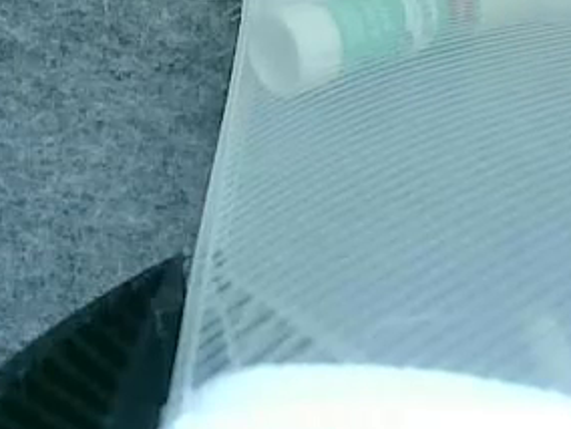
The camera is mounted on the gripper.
> Is the spot at (x=69, y=375) nearer than 20 cm to the camera or not? Yes or no?
yes
> What's the length of the vector from the spot at (x=543, y=172) to the green-labelled tube at (x=366, y=29) in cm? Just the number.
6.2
> So how far is the spot at (x=105, y=25) from the spot at (x=443, y=103) in cm? Just the number.
10.0
> Please report the distance between the lens and the green-labelled tube at (x=366, y=29). Use cm. Just the number.
25.6
> In this photo, does the spot at (x=543, y=172) lie less than 40 cm from the point the shot was taken from? Yes or no?
yes
> Estimate, in the real 3D scene, the distance from the spot at (x=69, y=375) to the spot at (x=352, y=234). Use cm. Just the number.
15.8
> Is the spot at (x=105, y=25) more distant from the camera than 15 cm? Yes or no?
yes
> How far is the spot at (x=326, y=19) from me, looking through this camera in cm? Just the number.
25.4
